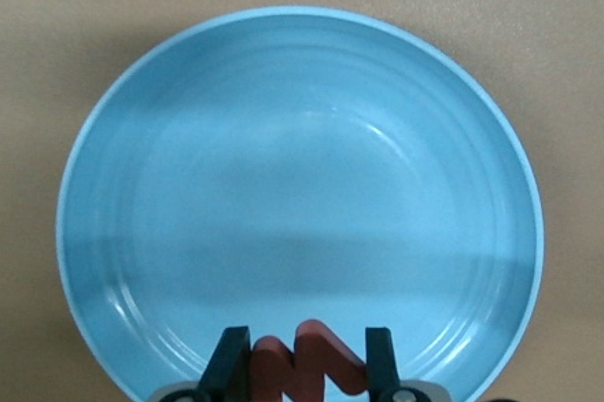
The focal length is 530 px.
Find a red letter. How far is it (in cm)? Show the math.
Pixel: (306, 371)
Edges: (251, 388), (351, 350)
Size in pixels = √((351 − 251)² + (388 − 350)²) = 107 px
Physical size ≈ 3.0 cm
Distance from the camera = focal length × physical size ÷ size in pixels = 530 × 3.0 ÷ 107 = 14.9 cm
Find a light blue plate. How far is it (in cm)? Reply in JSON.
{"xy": [298, 173], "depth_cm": 23.2}
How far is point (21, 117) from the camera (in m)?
0.23
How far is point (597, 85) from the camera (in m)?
0.23
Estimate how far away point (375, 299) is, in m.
0.24
